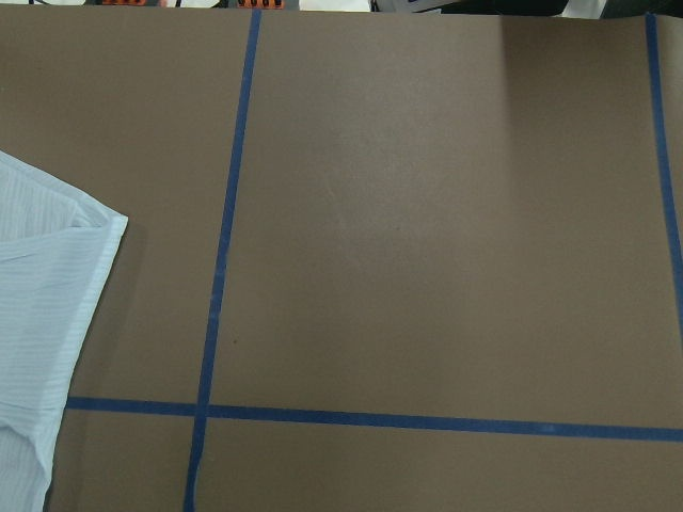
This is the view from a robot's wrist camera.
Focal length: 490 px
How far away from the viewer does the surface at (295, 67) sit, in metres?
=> 0.495m
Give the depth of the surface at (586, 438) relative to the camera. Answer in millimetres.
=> 392mm
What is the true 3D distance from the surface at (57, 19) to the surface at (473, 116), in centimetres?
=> 44.4cm
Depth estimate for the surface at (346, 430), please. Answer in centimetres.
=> 39.8cm
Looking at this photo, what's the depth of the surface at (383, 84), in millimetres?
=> 488mm
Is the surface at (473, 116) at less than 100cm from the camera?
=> yes
